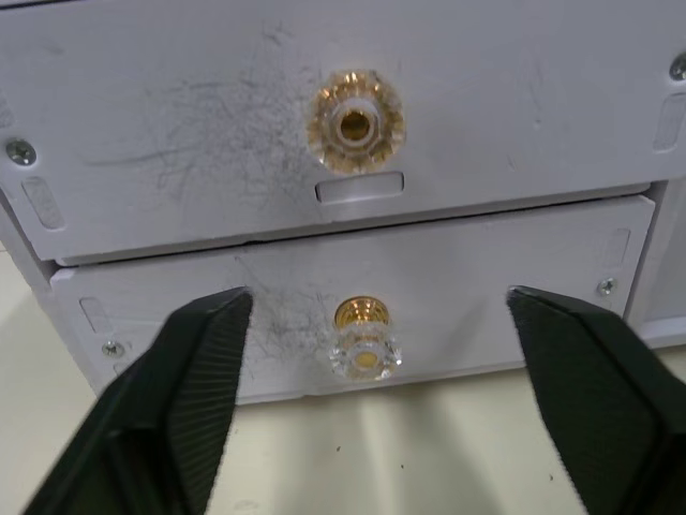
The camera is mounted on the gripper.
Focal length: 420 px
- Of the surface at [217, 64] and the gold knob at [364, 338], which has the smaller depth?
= surface at [217, 64]
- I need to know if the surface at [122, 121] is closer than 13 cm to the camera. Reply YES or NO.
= YES
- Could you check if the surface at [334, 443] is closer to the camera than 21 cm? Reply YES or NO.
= YES
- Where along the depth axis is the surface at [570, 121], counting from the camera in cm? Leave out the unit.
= 9
